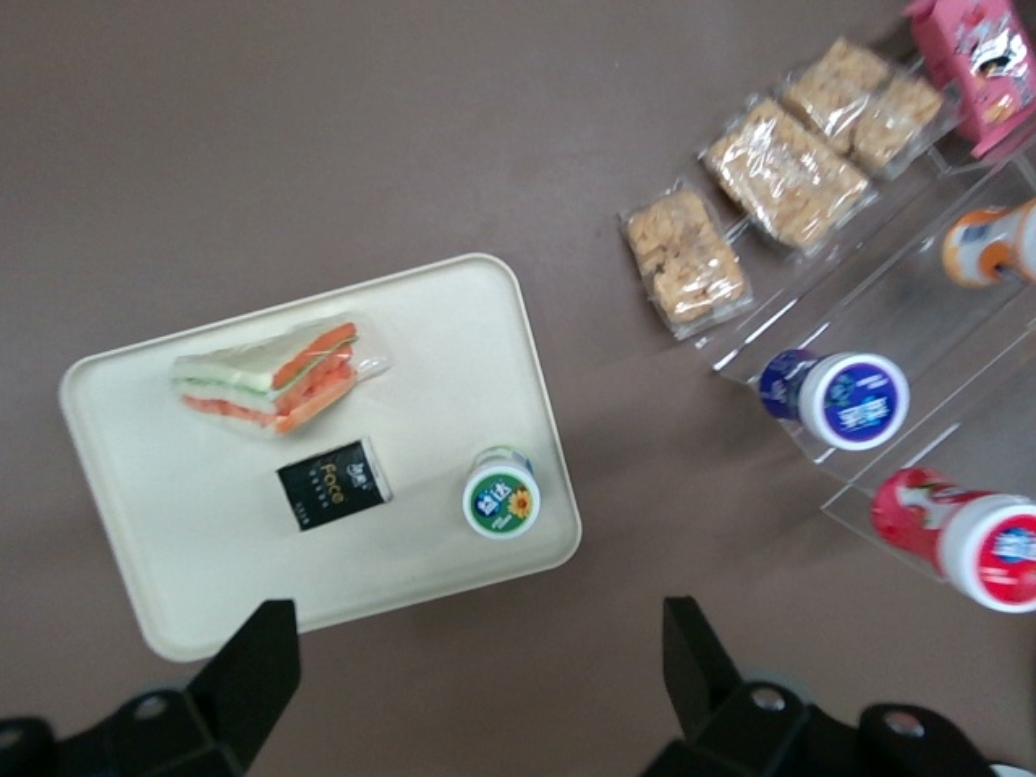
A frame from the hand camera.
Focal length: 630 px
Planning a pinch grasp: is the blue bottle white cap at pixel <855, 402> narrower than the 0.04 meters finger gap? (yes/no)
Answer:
no
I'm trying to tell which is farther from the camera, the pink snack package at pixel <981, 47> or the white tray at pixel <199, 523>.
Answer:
the white tray
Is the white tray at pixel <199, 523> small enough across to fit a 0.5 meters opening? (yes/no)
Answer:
yes
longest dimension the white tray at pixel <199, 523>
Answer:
about 0.383 meters
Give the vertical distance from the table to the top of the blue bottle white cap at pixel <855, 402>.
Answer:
about 0.173 meters
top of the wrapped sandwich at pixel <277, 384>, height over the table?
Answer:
about 0.108 meters
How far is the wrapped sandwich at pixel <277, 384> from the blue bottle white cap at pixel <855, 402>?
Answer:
about 0.351 meters
